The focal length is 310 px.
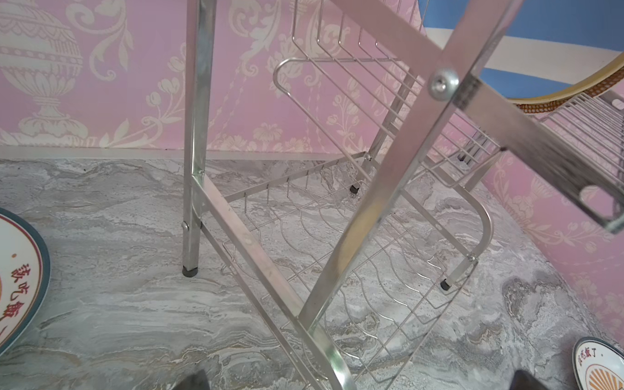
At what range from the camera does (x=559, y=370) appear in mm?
433

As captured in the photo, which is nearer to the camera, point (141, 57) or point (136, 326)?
point (136, 326)

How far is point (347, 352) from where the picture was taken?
369mm

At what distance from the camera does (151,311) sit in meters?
0.346

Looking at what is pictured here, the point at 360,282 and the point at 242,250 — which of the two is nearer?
the point at 242,250

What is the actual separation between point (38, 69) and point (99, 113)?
2.76 inches

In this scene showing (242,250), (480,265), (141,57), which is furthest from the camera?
(480,265)

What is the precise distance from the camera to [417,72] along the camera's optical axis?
0.110 metres

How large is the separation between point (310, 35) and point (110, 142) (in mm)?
327

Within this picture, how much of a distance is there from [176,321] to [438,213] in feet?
1.648

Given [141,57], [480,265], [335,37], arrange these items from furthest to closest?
[480,265]
[335,37]
[141,57]

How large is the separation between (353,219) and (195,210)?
0.212m

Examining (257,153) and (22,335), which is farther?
(257,153)

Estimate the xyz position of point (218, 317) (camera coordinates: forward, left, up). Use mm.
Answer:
(359, 101, -129)

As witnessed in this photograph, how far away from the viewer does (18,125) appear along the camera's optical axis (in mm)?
450

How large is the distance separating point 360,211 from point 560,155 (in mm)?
82

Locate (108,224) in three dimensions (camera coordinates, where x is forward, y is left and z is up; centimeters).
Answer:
(40.3, 23.3, -3.4)

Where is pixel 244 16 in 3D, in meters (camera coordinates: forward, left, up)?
(0.439, 0.084, 0.220)

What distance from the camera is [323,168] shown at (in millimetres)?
600

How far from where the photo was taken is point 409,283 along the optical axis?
0.469 m

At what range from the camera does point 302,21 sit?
466 mm

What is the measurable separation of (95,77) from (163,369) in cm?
34.1

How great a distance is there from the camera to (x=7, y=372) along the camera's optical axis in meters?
0.286
